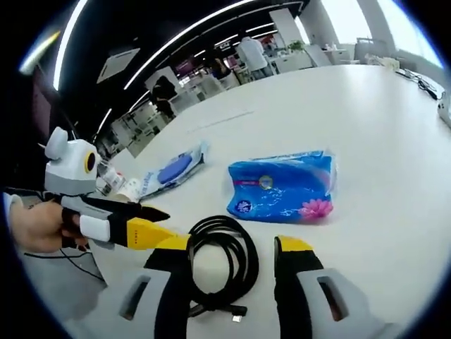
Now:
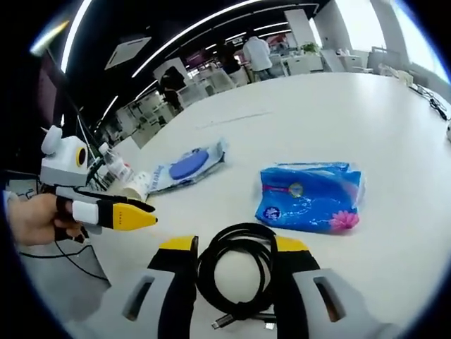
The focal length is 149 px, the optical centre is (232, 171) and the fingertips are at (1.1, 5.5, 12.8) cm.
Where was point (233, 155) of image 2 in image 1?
[215, 156]
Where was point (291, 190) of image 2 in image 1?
[261, 182]
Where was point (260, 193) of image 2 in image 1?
[232, 188]
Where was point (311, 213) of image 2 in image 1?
[281, 204]
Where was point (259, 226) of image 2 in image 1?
[229, 219]
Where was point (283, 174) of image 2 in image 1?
[251, 167]
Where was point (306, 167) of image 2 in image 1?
[279, 159]
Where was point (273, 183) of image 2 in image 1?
[243, 177]
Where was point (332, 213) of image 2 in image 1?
[303, 202]
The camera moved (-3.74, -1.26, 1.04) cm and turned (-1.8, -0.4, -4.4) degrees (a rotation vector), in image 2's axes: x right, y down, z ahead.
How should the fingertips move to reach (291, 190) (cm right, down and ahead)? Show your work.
Match in image 1: (261, 182)
Lens distortion: too large to triangulate
Depth ≈ 17.8 cm
Right of the camera ≈ 7.5 cm
Down from the camera ≈ 2.3 cm
From the fingertips = (right, down, depth) - fingertips = (7.5, 2.3, 17.8) - (1.1, 5.5, 12.8) = (6.4, -3.2, 5.0) cm
If I closed now, would that point be between the fingertips? no
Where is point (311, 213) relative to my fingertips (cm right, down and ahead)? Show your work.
Match in image 1: (281, 204)
Lens distortion: too large to triangulate
Depth ≈ 15.1 cm
Right of the camera ≈ 9.2 cm
Down from the camera ≈ 4.9 cm
From the fingertips = (right, down, depth) - fingertips = (9.2, 4.9, 15.1) - (1.1, 5.5, 12.8) = (8.1, -0.6, 2.3) cm
If I closed now, would that point be between the fingertips? no
